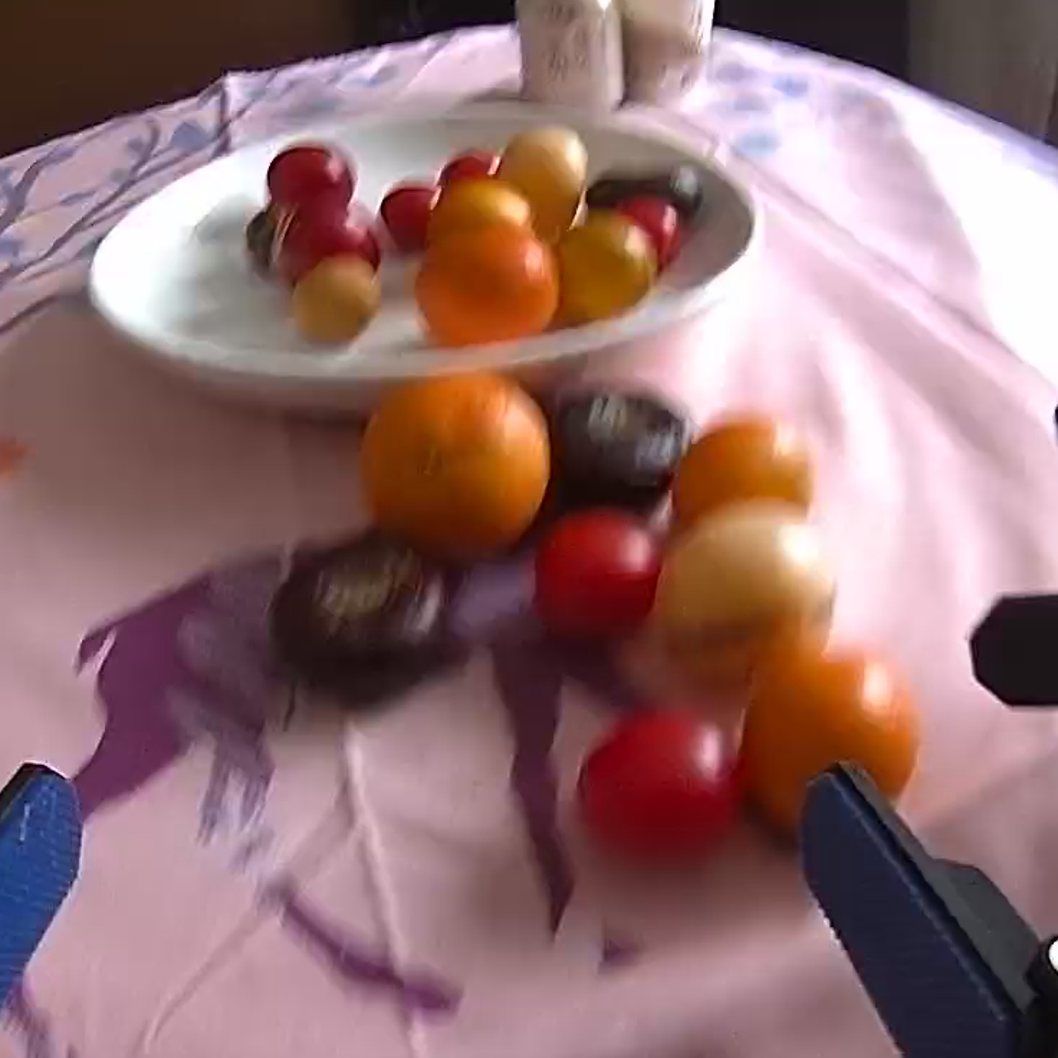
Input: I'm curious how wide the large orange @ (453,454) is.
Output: approximately 1.8 in
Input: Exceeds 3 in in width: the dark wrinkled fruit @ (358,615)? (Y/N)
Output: N
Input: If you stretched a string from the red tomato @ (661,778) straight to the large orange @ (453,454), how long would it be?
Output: approximately 3.5 in
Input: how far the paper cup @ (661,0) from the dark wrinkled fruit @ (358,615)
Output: approximately 18.1 in
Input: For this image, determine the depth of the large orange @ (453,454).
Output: approximately 8.0 in
